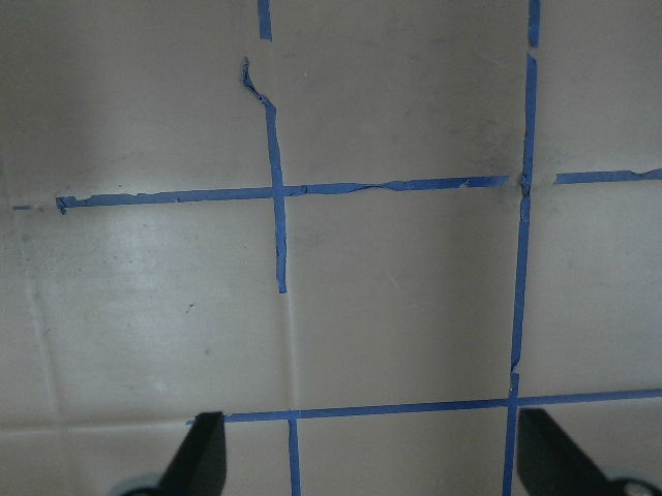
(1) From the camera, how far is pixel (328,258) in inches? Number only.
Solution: 18.4
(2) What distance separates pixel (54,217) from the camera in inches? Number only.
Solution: 17.7
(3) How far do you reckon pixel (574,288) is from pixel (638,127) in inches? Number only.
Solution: 6.5
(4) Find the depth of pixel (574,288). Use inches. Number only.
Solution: 19.1
